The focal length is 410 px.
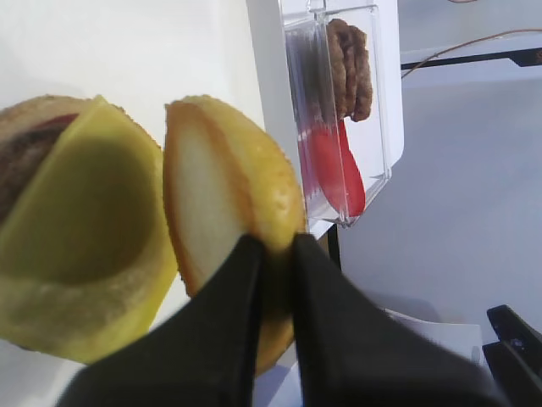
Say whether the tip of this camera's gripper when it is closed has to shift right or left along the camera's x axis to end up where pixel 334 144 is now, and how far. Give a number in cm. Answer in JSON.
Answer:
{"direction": "right", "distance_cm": 5.2}

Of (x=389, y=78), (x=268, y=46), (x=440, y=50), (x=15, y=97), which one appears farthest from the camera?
(x=440, y=50)

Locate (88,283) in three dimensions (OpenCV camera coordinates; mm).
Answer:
(-71, 38, 161)

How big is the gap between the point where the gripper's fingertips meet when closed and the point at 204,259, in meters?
0.033

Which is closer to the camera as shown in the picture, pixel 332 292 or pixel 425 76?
pixel 332 292

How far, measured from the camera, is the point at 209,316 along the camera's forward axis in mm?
75

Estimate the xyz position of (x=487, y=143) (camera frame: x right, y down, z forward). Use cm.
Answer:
(74.1, -13.8, 143.8)

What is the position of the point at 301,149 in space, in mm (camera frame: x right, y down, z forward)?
(28, -33, 393)

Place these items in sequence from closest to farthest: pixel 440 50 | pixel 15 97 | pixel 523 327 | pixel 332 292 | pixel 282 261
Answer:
1. pixel 332 292
2. pixel 282 261
3. pixel 15 97
4. pixel 523 327
5. pixel 440 50

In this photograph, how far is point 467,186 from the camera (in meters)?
1.548

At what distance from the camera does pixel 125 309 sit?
17.7 centimetres

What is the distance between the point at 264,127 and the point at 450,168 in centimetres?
137.5

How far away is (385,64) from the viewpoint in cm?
59.0

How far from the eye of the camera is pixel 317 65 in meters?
0.349

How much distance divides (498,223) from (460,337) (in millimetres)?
552

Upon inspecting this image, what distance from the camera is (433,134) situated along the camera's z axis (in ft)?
4.990

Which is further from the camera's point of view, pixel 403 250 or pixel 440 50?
pixel 403 250

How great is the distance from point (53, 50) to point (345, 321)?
185 millimetres

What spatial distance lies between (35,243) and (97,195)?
2.7cm

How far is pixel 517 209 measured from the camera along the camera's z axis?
149.3cm

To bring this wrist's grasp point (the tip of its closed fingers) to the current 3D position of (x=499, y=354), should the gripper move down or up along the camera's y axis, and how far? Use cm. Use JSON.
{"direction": "down", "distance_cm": 12.1}

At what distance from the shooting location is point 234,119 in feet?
0.412

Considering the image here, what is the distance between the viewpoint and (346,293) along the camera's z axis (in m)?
0.084

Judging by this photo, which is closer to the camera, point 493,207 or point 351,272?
point 493,207

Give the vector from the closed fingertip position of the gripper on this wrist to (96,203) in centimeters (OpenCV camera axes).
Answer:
(-6.8, -2.1, 3.9)

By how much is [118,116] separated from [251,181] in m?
0.084

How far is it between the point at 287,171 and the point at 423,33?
50.98 inches
